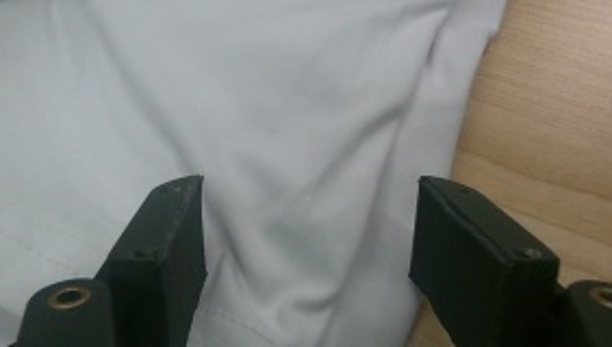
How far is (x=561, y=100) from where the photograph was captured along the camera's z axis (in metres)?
0.139

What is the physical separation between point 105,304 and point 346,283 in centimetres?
4.9

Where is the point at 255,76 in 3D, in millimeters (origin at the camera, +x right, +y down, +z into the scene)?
(-14, -26, 125)

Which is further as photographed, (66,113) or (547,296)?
(66,113)

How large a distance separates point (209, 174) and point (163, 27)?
60 mm

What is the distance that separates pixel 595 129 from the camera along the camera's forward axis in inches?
5.26

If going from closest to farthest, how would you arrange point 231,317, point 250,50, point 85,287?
point 85,287, point 231,317, point 250,50

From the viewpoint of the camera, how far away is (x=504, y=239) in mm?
72

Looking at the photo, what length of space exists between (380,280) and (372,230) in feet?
0.036

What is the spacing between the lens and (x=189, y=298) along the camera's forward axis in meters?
0.082

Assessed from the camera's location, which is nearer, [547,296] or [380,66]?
[547,296]

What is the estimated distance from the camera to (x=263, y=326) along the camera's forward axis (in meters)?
0.087

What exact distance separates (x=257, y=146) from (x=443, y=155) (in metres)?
0.044

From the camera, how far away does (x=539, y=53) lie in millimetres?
150

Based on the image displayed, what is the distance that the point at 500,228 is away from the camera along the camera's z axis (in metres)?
0.076

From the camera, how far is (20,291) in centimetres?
9.0

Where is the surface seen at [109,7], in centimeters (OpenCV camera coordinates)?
(-6.4, -5.4, 15.1)

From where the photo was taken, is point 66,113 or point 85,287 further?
point 66,113

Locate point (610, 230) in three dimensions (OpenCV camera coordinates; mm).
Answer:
(73, 14, 118)

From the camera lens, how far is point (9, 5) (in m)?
0.160

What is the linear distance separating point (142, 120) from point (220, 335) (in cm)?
6.3

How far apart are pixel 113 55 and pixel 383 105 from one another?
0.264 ft

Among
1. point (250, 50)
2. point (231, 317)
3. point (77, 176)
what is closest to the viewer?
point (231, 317)
